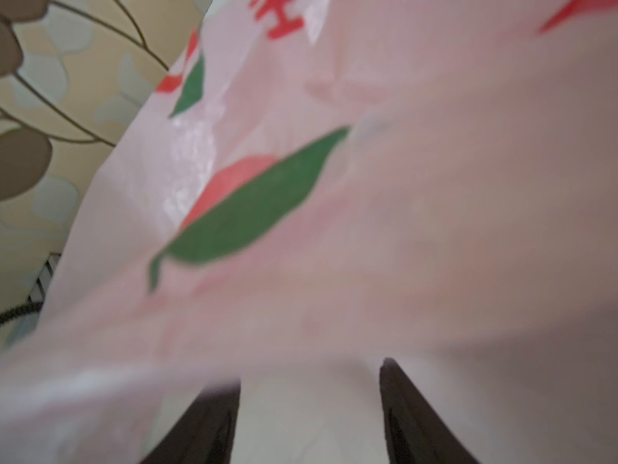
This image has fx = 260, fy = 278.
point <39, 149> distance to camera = 34.2 cm.
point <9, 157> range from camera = 32.6 cm.
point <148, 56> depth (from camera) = 38.2 cm.
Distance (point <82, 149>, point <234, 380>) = 38.5 cm.
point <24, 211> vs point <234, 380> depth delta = 14.5 cm.
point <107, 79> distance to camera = 36.0 cm.
